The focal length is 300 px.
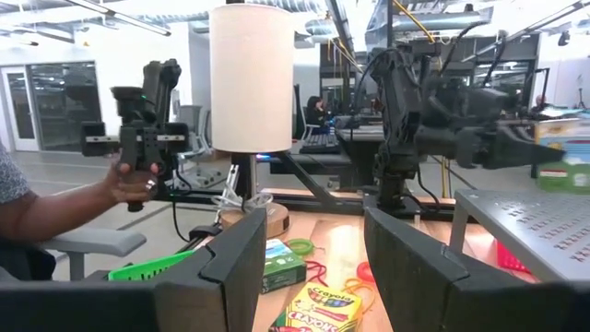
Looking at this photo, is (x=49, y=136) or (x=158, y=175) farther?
(x=49, y=136)

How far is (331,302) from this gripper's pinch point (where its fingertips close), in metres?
0.27

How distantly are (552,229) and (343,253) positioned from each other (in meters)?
0.32

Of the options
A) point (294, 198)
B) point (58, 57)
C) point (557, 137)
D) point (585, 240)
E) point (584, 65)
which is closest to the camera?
point (585, 240)

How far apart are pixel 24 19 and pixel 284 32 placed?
5625 mm

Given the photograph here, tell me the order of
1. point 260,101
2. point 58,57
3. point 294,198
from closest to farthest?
point 260,101, point 294,198, point 58,57

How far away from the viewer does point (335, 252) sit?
522mm

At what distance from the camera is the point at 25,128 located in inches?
177.59

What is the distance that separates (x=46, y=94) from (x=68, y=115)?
1.352 feet

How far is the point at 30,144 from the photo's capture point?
4558 millimetres

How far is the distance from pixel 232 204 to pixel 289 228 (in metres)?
0.12

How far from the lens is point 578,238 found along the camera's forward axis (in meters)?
0.22

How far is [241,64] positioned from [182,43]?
15.381 feet

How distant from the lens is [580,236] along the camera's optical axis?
21.9cm

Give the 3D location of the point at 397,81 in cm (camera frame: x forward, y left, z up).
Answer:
(63.1, -22.3, 18.3)

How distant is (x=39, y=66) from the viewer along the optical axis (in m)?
4.41

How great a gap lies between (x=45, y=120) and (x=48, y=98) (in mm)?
337

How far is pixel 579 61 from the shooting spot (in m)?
3.99

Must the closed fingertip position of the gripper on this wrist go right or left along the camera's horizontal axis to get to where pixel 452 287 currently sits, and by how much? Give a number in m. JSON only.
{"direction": "right", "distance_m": 0.022}

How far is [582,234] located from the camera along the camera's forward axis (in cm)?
22.3

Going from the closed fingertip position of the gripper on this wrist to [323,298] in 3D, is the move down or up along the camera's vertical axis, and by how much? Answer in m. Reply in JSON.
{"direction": "down", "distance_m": 0.135}

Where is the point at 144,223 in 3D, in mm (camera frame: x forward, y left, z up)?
(2594, 1289, -483)

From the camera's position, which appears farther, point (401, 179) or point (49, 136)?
point (49, 136)

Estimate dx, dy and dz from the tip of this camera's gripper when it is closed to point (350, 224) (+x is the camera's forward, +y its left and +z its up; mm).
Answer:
(536, -115, -103)

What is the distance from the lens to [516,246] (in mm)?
217

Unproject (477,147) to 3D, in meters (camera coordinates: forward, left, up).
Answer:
(0.419, -0.262, 0.030)

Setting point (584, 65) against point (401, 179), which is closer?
point (401, 179)
